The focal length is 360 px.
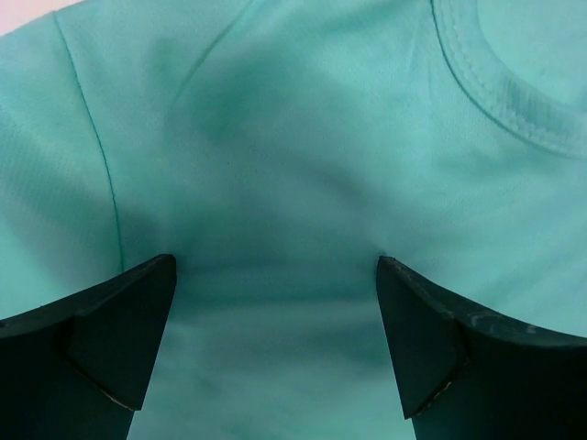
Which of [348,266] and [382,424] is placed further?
[382,424]

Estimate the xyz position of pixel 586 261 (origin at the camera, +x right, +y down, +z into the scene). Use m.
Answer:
(0.125, 0.016, 0.149)

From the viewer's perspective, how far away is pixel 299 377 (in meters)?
0.168

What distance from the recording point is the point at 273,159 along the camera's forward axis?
135 mm

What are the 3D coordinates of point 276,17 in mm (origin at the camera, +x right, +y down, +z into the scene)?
(-3, -68, 118)

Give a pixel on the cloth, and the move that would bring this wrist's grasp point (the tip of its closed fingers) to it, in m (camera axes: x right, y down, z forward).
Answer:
(276,183), offset (0.002, -0.032, -0.012)

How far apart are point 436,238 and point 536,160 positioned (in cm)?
4.7

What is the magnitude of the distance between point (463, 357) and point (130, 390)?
95 mm

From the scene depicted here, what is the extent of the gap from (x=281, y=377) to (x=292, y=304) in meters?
0.040

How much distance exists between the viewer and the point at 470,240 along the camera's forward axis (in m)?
0.146

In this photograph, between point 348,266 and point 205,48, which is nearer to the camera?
point 205,48

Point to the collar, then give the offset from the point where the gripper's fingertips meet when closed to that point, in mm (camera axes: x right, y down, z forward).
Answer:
(495,92), offset (80, -64, -21)

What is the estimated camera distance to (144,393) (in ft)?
0.398

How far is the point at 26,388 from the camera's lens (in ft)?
0.221

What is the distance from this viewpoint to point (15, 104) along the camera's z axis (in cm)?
12.7

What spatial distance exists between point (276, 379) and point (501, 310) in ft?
0.348

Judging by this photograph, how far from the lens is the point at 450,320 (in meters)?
0.081

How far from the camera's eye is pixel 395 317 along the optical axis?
12.1cm
